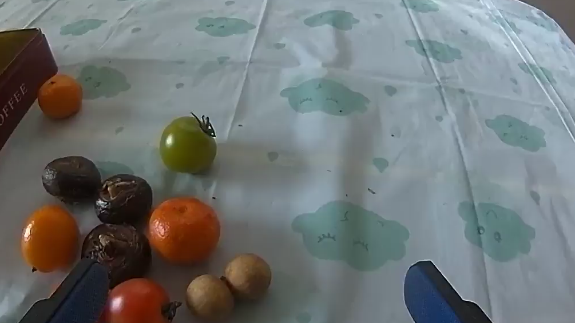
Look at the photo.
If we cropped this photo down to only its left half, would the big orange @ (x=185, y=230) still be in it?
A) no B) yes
B) yes
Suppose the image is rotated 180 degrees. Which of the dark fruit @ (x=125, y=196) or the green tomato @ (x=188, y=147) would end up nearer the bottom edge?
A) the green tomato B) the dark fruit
A) the green tomato
